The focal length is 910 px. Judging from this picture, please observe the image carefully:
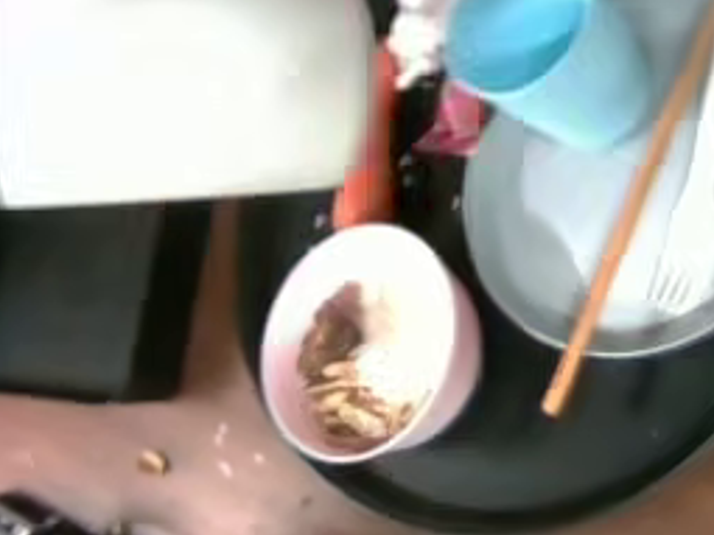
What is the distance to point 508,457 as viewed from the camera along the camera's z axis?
438 mm

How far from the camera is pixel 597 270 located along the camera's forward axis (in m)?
0.43

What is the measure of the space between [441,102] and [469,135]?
51 mm

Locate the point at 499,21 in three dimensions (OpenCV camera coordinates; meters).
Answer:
(0.067, -0.113, 0.418)

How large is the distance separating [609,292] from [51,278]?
0.47 m

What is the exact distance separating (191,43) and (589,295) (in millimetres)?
245

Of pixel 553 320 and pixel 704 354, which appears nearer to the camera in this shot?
pixel 704 354

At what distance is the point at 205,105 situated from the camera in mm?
256

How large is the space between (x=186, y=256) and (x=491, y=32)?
0.945ft

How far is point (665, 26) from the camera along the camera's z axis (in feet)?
1.45

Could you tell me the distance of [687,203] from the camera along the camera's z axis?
0.41 m

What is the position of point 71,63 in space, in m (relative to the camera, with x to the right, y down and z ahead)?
(-0.066, -0.049, 0.241)

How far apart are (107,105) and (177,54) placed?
0.02 metres

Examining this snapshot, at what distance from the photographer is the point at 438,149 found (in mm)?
508

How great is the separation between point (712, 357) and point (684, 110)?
12.2 centimetres

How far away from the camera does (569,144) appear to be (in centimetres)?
44.5

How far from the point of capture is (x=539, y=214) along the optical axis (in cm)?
46.4

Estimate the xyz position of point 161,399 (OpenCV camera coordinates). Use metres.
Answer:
(-0.119, 0.084, 0.612)

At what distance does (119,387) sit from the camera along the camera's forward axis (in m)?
0.65
